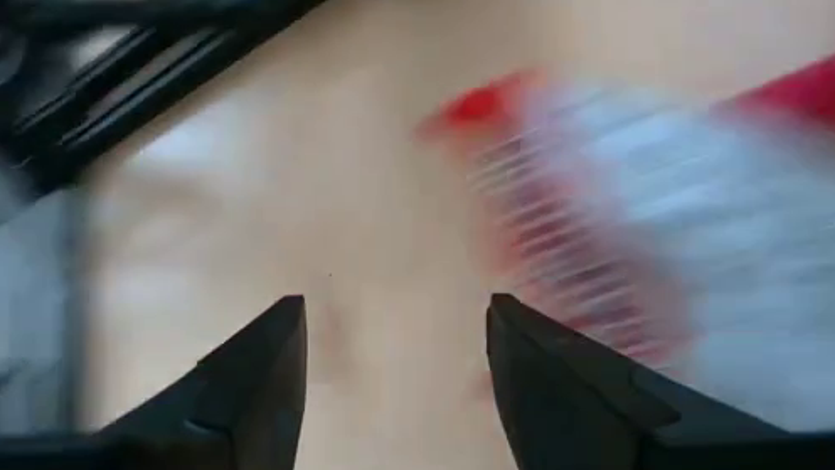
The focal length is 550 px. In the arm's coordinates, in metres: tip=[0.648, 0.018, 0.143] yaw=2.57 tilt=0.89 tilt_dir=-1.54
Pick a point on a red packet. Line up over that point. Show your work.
Red packet: at (605, 213)
Spot straight below the gripper: (583, 373)
Offset right in the picture ≈ 0.017 m
Offset up in the picture ≈ 0.064 m
Picture right, in the arm's axes = (cos(yaw), sin(yaw)) = (cos(2.57), sin(2.57)) = (-0.841, 0.541)
Picture up, in the arm's axes = (-sin(yaw), cos(yaw)) = (-0.541, -0.841)
Move = offset right · picture right + offset up · picture up = 0.017 · (-0.841, 0.541) + 0.064 · (-0.541, -0.841) = (-0.049, -0.045) m
New position = tip + move = (0.648, 0.018) + (-0.049, -0.045) = (0.599, -0.027) m
Distance to move = √((-0.049)² + (-0.045)²) = 0.067 m
Already lined up (within 0.02 m)? 0.067 ≥ 0.02, so no
